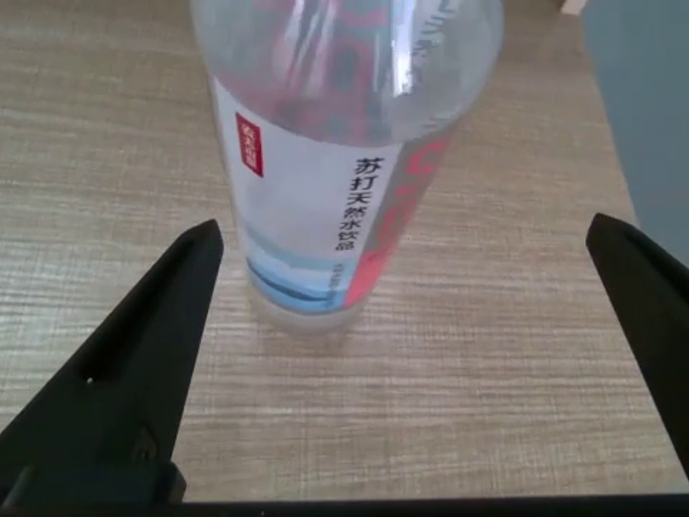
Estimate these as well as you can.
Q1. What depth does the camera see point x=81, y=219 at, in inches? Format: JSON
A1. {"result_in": 8.9}

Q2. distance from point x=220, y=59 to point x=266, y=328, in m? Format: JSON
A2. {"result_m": 0.153}

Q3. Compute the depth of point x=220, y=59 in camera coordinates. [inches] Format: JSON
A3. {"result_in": 3.2}

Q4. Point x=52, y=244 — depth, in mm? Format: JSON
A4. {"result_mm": 220}

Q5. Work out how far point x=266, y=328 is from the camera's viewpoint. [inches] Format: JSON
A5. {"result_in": 8.6}

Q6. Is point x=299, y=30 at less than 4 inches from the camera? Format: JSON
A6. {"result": true}

